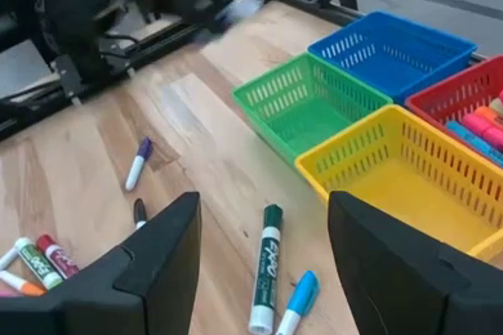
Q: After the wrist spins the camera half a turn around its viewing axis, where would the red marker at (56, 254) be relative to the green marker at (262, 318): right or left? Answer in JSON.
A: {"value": "right"}
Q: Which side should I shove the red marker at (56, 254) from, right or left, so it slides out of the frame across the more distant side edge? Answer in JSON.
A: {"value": "left"}
